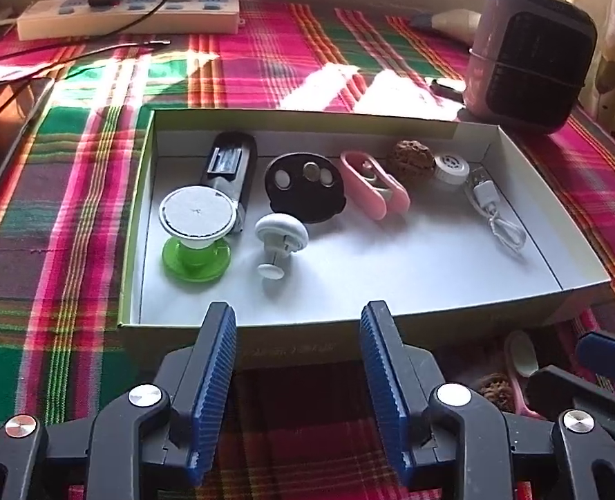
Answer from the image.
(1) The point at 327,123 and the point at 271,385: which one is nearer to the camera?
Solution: point at 271,385
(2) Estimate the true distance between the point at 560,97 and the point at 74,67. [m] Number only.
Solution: 0.445
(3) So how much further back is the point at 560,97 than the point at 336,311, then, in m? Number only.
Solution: 0.123
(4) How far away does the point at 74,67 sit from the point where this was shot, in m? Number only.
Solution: 0.316
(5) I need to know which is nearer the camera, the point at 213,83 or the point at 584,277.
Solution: point at 584,277
